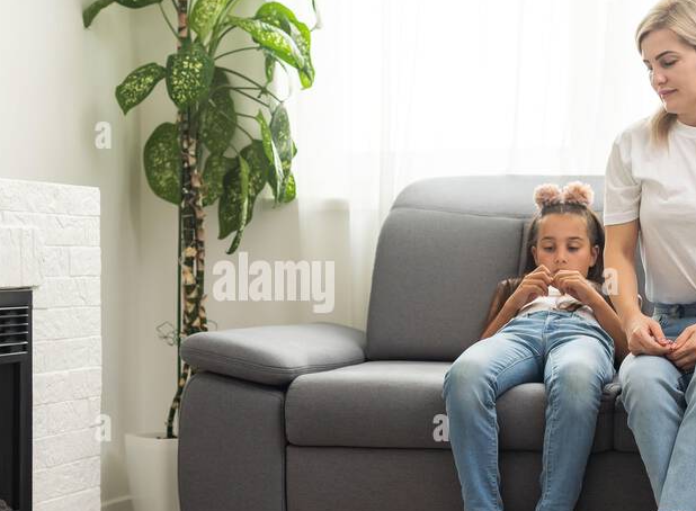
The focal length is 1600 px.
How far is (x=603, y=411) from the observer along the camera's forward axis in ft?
11.0

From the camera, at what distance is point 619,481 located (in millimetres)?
3360

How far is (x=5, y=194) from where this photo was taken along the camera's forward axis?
10.5 ft

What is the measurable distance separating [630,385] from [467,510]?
1.40ft

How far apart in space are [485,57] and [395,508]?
1.43 meters

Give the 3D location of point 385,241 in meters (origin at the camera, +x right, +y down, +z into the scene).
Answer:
(0.10, -0.04, 4.13)

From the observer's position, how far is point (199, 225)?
171 inches

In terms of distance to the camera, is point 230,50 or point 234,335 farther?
point 230,50

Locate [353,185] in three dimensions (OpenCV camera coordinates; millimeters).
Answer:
(13, -194, 4423)

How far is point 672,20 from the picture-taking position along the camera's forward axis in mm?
3372

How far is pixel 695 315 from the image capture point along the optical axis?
341 centimetres

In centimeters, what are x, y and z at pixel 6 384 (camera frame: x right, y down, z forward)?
(-70, 26, 322)

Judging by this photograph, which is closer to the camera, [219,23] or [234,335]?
[234,335]

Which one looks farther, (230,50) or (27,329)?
(230,50)

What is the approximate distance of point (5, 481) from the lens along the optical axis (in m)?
3.23

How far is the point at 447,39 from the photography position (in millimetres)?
4376

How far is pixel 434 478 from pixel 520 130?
1.21 metres

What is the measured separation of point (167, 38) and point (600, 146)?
1.31m

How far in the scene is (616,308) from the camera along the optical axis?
3506mm

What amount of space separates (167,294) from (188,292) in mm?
315

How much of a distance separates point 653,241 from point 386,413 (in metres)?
0.68
